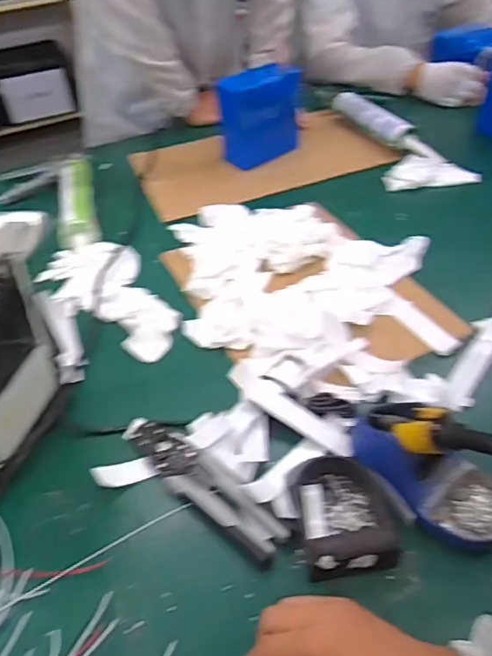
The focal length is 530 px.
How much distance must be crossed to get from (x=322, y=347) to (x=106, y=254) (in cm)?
36.0

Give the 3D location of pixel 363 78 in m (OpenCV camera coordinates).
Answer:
(0.248, -0.524, 1.127)

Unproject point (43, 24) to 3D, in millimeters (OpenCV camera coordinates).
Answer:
(-888, -1331, 2371)

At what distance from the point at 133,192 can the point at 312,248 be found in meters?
0.367

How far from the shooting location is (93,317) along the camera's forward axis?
0.697 m

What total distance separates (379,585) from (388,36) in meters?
1.286

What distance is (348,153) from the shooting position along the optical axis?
3.067 ft

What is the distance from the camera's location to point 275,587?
0.437m

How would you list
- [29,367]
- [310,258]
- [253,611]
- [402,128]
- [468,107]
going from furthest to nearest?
[468,107] → [402,128] → [310,258] → [29,367] → [253,611]

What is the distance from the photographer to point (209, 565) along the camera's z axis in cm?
45.5

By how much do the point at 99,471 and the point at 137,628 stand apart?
0.481 ft

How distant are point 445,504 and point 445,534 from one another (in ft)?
0.105

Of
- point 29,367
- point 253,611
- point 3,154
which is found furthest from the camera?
point 3,154

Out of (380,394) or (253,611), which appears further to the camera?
(380,394)

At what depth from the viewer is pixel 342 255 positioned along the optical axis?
2.408 ft

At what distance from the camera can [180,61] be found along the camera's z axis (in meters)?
1.031

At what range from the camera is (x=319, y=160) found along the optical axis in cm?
92.7

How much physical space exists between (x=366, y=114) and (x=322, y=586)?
82.7cm

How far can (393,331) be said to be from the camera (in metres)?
0.641

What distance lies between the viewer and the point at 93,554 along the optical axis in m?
0.471

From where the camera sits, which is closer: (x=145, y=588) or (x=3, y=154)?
(x=145, y=588)

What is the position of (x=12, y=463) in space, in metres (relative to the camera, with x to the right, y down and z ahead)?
(-0.236, 0.137, 0.539)

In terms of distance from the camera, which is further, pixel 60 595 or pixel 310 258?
pixel 310 258
